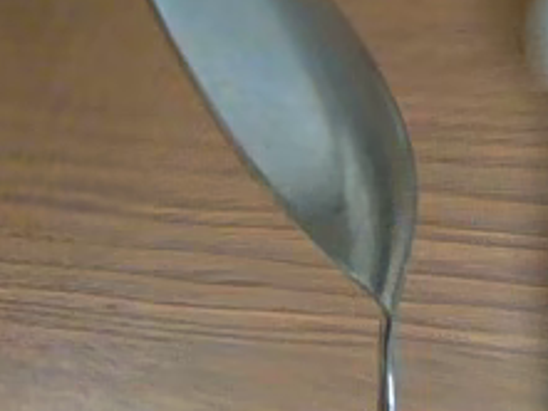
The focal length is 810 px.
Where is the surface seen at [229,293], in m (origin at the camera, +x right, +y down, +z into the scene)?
(-0.009, 0.019, 0.175)

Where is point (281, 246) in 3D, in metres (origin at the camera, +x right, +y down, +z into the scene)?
(0.002, 0.008, 0.170)

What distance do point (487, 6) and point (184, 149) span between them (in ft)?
0.220

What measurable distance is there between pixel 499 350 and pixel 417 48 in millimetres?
66

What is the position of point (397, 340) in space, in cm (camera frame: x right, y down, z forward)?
(2.7, 2.9, 17.0)

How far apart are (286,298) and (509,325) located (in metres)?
0.048

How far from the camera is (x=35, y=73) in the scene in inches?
6.77

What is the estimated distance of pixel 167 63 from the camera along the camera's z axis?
0.543 ft

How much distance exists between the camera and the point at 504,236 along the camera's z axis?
16.1 centimetres

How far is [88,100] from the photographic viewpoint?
0.171 meters

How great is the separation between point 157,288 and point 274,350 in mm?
28

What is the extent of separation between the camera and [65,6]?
0.167 m

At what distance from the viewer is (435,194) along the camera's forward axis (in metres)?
0.161

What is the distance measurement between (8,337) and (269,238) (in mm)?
63

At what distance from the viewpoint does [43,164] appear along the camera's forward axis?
0.175m

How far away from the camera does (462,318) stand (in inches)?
6.57

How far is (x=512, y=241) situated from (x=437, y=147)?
0.025 meters

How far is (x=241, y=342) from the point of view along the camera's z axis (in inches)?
6.98
